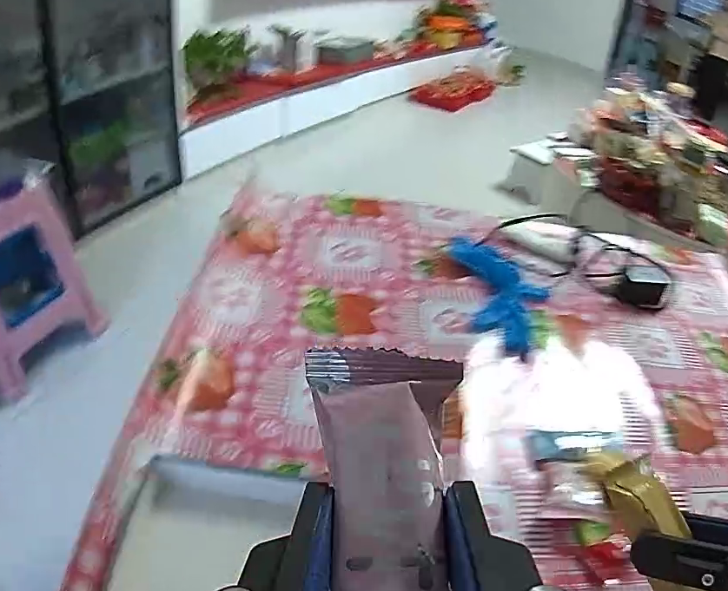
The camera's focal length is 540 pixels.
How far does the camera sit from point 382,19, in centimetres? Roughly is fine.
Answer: 286 cm
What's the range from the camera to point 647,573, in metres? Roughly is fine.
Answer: 0.17 m
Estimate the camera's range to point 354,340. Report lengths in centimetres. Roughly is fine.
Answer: 54 cm
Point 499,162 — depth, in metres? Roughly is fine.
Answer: 2.34 m
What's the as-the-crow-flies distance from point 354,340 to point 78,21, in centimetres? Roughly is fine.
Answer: 137 cm
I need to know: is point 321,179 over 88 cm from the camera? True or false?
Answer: True
